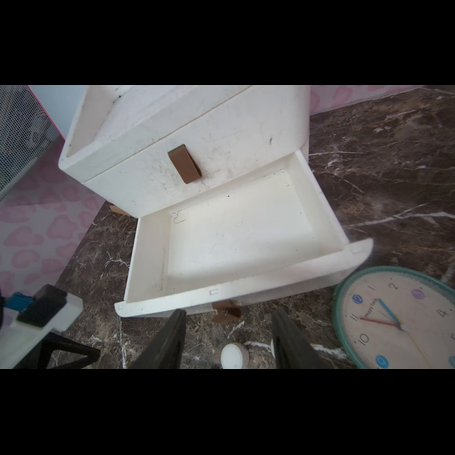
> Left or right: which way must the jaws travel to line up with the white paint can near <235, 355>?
Right
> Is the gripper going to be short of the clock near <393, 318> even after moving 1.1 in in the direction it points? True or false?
True
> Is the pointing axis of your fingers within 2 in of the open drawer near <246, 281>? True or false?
True
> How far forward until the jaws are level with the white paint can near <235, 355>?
2.4 in
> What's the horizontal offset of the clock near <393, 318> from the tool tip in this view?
Right by 7.4 in
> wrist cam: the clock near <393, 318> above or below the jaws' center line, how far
Down by 3.0 in
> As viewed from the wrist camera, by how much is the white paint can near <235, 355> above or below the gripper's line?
Down by 6.2 in
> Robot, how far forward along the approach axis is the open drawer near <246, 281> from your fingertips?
1.8 in
